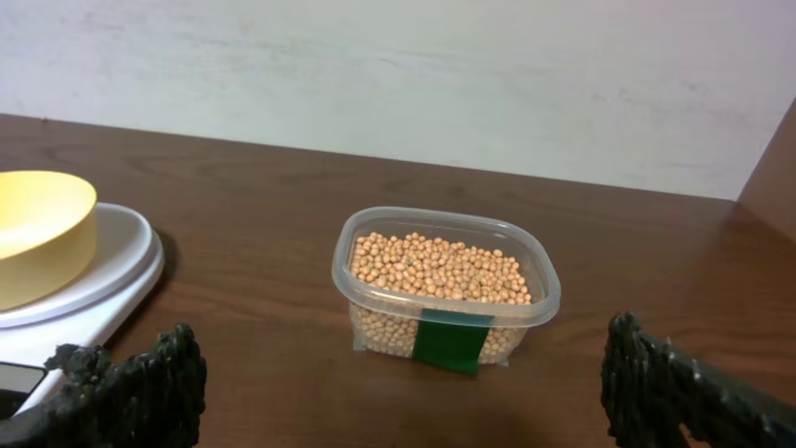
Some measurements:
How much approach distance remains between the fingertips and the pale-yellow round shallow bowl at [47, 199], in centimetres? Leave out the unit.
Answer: 20.6
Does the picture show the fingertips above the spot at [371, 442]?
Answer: yes
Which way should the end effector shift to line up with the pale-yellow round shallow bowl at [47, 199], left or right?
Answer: left
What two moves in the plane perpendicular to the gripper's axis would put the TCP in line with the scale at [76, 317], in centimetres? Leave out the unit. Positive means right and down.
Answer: (-21.0, 9.5)
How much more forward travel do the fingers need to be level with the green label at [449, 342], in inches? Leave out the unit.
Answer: 5.7
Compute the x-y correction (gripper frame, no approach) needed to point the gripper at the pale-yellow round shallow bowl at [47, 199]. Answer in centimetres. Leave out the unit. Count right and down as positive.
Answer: (-26.1, 3.8)
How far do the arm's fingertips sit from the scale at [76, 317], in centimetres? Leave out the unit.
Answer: 26.9
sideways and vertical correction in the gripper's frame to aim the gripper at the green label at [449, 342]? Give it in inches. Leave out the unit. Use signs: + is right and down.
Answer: (1.4, 4.6)
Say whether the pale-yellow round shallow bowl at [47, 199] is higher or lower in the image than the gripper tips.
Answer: higher
